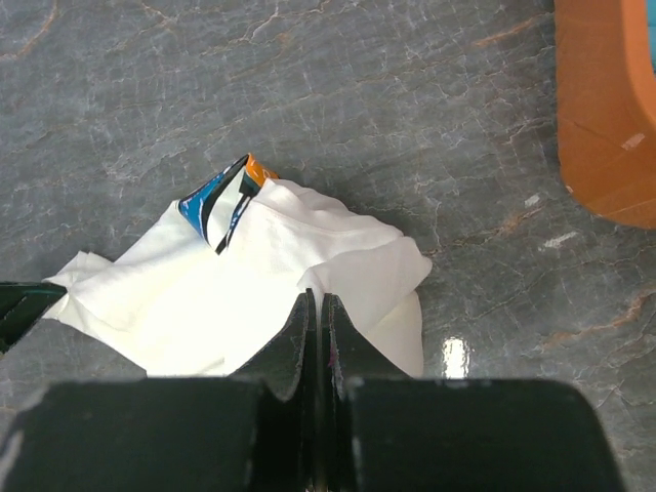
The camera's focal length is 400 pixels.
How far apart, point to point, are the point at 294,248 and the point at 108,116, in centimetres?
I'd say 31.4 centimetres.

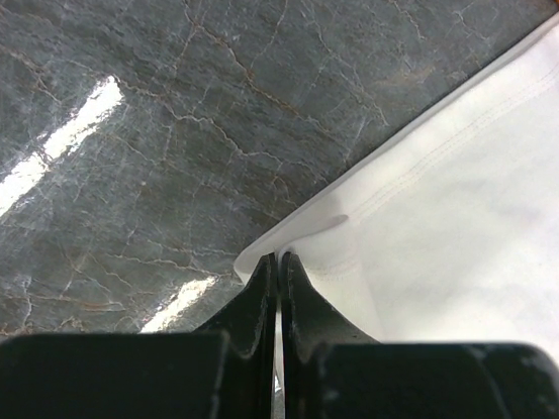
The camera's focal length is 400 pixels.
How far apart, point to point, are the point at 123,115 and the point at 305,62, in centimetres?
I'd say 6.9 centimetres.

